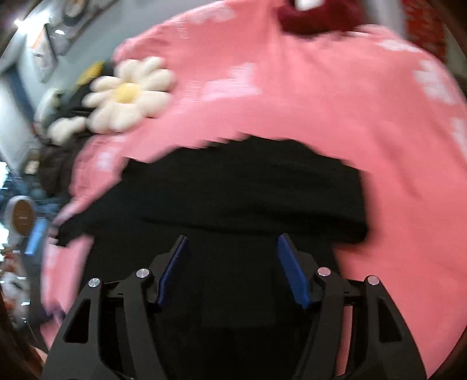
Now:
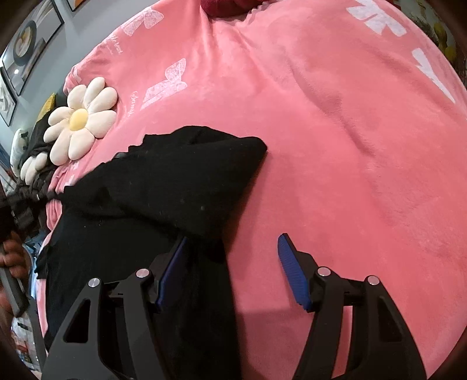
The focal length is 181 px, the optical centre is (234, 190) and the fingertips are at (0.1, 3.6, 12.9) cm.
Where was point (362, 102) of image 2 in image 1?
[416, 157]
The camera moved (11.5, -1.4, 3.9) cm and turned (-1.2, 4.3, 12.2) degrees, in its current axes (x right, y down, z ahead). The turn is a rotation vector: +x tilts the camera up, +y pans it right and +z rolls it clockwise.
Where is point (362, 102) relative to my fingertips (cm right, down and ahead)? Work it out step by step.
In image 1: (416, 157)
Lens distortion: too large to triangulate
Depth by eye ≈ 16.0 cm
Right of the camera ≈ 15.6 cm
Down from the camera ≈ -10.8 cm
Offset = (right, down, depth) - fingertips = (15.6, -10.8, 16.0) - (0.1, 3.6, 12.9) = (15.5, -14.4, 3.1) cm
Between the fingers? no
